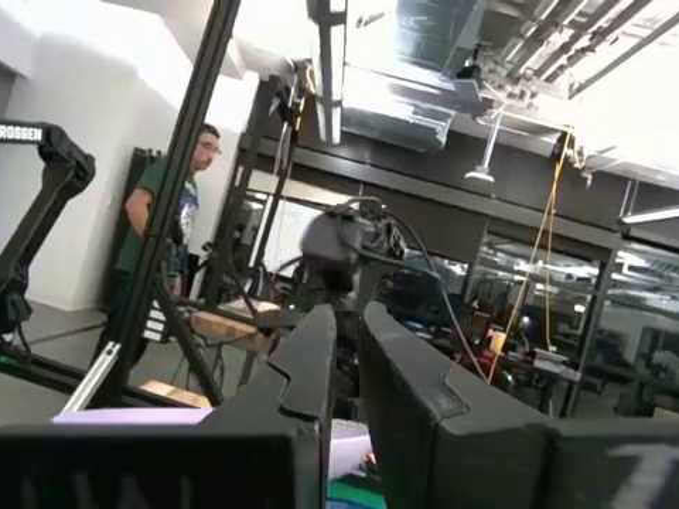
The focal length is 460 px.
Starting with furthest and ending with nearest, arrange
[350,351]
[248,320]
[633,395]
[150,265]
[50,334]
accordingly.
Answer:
[633,395] > [50,334] > [248,320] > [150,265] > [350,351]

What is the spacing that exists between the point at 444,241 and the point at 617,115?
1810 mm

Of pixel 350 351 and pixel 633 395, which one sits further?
pixel 633 395

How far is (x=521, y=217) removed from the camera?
15.632ft

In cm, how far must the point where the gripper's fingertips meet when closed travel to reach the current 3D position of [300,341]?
2.8

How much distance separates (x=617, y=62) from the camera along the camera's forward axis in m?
3.11

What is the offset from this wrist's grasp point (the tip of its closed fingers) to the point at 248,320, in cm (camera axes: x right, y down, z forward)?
(-37.5, 24.8, 173.7)

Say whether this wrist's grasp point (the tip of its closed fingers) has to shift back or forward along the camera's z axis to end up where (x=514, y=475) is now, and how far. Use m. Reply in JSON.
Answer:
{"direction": "back", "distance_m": 0.065}

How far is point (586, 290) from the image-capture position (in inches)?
187.76

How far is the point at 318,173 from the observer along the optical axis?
189.51 inches

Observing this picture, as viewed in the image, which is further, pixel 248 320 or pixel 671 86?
pixel 671 86

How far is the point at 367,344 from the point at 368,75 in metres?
4.00

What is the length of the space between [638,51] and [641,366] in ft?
10.55

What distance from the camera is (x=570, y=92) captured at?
3570 mm

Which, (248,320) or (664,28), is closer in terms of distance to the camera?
(248,320)

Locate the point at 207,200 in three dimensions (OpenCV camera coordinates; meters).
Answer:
(-1.191, -0.490, 4.065)

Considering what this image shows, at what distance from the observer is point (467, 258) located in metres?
4.78

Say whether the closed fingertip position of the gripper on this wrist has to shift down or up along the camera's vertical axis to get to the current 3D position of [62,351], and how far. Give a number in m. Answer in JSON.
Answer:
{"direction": "down", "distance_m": 0.638}

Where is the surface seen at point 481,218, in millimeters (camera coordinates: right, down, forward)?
(1442, -370, 4793)

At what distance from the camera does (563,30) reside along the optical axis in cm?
290.3

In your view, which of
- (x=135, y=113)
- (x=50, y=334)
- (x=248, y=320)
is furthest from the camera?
(x=135, y=113)

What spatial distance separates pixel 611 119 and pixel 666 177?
1.14m

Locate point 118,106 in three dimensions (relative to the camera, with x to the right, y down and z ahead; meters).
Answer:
(-1.859, -1.240, 3.725)

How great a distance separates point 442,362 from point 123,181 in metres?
4.33

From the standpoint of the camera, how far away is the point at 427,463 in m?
0.07

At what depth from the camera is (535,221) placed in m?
4.76

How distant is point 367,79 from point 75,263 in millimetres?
2871
